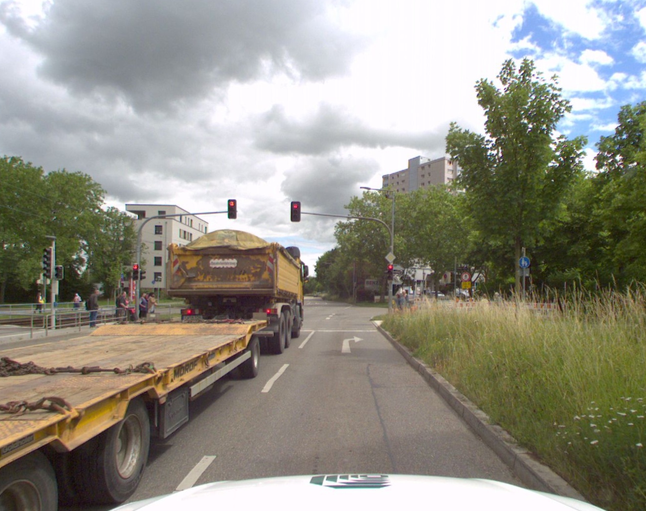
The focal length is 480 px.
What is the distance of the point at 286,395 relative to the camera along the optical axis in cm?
712

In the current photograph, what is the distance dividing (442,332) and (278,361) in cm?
403

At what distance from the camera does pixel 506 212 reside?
38.0ft

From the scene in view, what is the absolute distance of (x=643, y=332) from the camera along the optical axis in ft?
21.6

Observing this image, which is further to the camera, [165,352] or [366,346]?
[366,346]

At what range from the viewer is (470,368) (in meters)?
6.59

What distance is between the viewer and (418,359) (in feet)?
32.5

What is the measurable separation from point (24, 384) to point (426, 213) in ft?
183

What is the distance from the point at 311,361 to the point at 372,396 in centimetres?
387

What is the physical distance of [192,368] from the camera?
5.08m

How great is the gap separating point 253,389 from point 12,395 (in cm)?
480

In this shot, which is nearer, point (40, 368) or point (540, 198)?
point (40, 368)

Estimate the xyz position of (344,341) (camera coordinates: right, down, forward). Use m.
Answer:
(0.71, 2.77, 15.41)

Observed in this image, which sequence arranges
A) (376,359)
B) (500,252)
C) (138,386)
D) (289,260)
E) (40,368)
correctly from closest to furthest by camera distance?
(138,386), (40,368), (376,359), (289,260), (500,252)

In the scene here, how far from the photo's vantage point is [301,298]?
58.1 ft

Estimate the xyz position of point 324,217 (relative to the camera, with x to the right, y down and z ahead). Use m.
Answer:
(0.15, -1.94, 25.47)

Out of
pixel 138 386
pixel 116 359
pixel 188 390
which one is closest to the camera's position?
pixel 138 386

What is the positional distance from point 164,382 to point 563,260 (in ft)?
95.0

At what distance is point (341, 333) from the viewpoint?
61.9 ft

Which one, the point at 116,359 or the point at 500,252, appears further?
the point at 500,252

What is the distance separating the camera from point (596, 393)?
13.7ft

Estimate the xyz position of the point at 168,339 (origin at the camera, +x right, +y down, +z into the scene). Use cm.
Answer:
(-214, 117, 671)

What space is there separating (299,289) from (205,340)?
10.4 m
